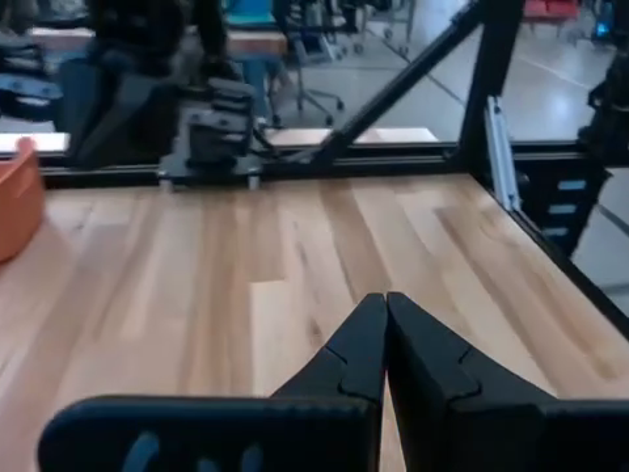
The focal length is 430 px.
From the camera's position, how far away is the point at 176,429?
1.40 inches

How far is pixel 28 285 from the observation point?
0.398 m

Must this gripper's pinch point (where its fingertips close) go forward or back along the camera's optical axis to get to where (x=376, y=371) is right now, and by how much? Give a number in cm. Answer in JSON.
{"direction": "back", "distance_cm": 4.4}

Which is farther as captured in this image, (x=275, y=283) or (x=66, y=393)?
(x=275, y=283)

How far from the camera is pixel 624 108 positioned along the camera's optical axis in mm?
571

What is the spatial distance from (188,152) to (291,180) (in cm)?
13.5

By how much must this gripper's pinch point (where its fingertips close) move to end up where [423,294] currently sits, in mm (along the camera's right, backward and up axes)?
(83, -282, -35)

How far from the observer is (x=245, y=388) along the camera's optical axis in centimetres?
30.8

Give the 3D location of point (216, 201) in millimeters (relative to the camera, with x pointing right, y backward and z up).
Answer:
(-117, -526, 42)

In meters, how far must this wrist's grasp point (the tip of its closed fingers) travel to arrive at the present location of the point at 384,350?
0.035

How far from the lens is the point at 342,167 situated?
576mm

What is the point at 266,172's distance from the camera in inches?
22.18

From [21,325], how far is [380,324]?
37.3 centimetres

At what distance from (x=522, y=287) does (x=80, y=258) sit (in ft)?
1.417

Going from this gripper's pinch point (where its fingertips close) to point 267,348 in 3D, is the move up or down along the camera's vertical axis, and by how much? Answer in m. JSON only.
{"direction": "down", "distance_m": 0.068}

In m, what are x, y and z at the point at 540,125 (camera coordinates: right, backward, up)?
(1.590, -2.856, 0.780)

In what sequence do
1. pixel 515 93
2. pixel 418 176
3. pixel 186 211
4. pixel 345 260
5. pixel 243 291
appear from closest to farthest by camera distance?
pixel 243 291, pixel 345 260, pixel 186 211, pixel 418 176, pixel 515 93

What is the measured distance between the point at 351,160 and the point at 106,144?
360mm

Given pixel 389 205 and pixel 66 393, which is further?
pixel 389 205

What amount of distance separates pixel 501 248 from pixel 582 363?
0.159m

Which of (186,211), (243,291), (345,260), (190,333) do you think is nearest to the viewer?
(190,333)

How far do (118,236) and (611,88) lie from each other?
2.232ft

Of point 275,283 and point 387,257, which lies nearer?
point 275,283

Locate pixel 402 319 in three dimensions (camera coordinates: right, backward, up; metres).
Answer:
(0.018, -0.087, -0.017)

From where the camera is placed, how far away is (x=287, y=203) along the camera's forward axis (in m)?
0.523

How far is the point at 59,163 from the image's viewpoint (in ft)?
1.815

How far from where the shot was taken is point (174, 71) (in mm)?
320
